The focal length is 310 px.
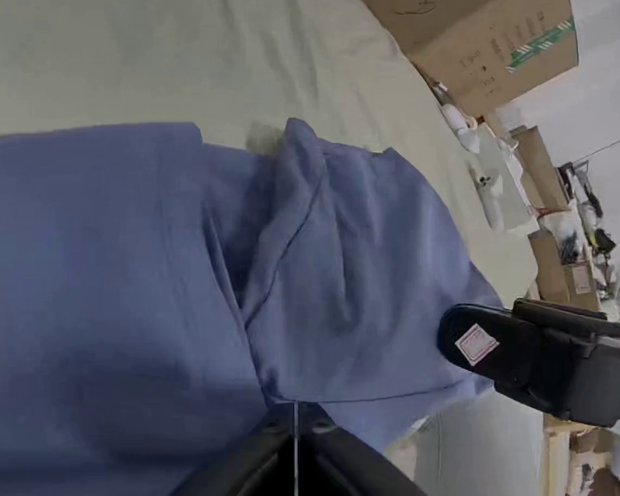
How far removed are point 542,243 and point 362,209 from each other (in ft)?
4.815

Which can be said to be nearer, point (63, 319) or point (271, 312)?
point (63, 319)

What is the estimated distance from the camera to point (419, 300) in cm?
17.1

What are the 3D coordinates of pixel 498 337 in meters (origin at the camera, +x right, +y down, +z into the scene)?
(0.101, 0.045, 0.141)

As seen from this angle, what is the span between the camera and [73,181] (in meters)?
0.091

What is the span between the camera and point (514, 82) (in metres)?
0.775

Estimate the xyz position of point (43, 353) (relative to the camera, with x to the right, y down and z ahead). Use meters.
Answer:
(-0.081, 0.030, 0.067)

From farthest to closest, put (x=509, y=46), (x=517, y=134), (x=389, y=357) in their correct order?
(x=517, y=134) > (x=509, y=46) > (x=389, y=357)

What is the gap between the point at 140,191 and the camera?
108 mm

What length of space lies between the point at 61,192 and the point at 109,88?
0.248 feet

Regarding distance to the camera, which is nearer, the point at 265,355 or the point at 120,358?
the point at 120,358

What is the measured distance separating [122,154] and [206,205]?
0.042 meters

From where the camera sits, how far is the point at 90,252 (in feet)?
0.288

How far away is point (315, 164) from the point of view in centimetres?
15.6

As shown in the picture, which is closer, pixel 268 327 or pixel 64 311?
pixel 64 311

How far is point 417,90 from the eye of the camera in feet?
1.705

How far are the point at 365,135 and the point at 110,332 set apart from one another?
0.864 feet

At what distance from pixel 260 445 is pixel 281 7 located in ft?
1.325

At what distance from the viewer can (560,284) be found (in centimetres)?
109.9

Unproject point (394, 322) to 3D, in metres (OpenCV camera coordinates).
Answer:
(0.045, 0.039, 0.157)

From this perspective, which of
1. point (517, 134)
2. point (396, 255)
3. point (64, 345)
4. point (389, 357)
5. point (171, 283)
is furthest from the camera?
point (517, 134)

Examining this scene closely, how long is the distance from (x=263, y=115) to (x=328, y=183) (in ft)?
0.231

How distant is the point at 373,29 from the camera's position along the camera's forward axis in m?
0.528
